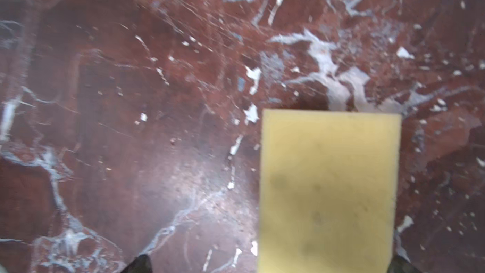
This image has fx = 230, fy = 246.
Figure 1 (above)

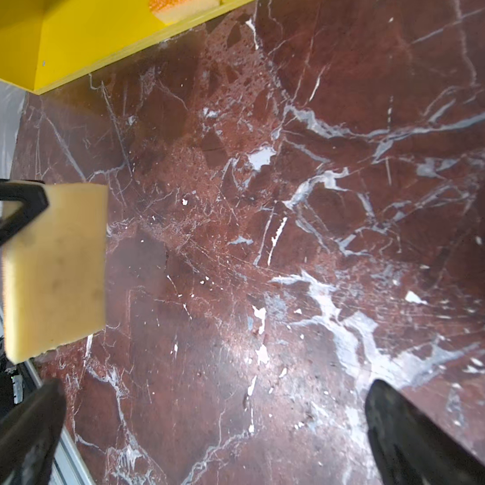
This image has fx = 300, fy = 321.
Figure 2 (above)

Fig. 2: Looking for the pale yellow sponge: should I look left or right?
Left.

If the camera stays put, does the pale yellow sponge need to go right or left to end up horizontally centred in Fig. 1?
Left.

